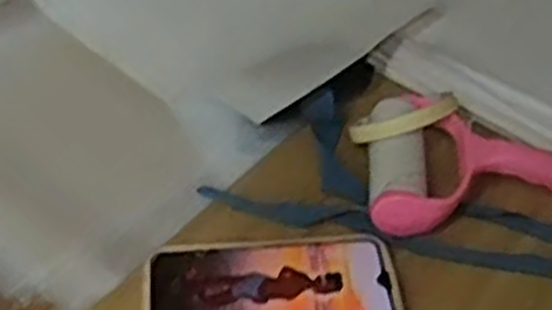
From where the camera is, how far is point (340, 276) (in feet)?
1.860

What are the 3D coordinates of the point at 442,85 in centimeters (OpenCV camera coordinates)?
(13.7, -5.7, 70.7)

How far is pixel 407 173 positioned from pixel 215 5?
0.266m

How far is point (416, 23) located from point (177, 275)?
0.309 meters

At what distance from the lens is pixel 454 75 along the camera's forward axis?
0.699 meters

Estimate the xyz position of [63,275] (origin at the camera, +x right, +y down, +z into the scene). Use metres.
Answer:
(-0.136, 0.077, 0.573)

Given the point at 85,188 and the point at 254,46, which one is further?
the point at 254,46

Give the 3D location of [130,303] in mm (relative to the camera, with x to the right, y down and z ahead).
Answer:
(-90, 92, 550)

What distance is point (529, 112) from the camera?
2.198 ft

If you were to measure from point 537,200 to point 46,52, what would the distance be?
41.3cm

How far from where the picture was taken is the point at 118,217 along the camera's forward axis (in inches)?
24.45

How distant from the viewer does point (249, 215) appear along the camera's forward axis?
0.611m

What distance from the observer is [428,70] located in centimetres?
71.0

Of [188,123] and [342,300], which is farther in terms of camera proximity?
[188,123]

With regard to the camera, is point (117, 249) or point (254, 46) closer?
point (117, 249)

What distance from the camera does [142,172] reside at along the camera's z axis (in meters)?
0.656

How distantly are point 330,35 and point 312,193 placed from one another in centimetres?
15.1

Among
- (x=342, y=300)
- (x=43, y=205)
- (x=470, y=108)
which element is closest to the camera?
(x=342, y=300)

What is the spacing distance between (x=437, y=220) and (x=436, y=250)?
0.068ft

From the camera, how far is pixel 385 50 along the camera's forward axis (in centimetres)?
71.6

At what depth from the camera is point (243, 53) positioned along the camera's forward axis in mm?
709

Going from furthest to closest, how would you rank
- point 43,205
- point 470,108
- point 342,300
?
1. point 470,108
2. point 43,205
3. point 342,300

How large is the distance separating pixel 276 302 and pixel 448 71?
26.1 cm
